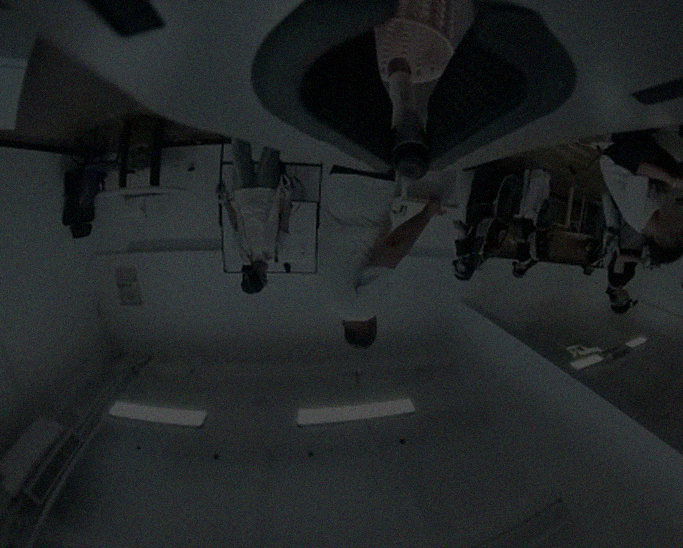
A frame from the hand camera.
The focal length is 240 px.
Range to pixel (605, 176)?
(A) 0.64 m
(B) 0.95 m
(B) 0.95 m
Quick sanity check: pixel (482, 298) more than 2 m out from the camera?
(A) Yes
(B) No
(A) Yes
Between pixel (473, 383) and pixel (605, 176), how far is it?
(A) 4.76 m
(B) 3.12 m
(B) 3.12 m
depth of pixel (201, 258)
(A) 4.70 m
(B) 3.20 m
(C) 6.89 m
(B) 3.20 m
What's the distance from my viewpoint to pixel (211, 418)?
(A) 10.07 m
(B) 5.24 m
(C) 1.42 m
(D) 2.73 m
(D) 2.73 m
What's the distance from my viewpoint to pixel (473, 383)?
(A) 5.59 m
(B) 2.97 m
(B) 2.97 m
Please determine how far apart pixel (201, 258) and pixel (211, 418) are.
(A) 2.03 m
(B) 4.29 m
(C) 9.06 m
(A) 2.03 m
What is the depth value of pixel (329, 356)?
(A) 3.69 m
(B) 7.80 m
(A) 3.69 m
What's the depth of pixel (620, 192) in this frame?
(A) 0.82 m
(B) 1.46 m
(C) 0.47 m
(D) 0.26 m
(A) 0.82 m
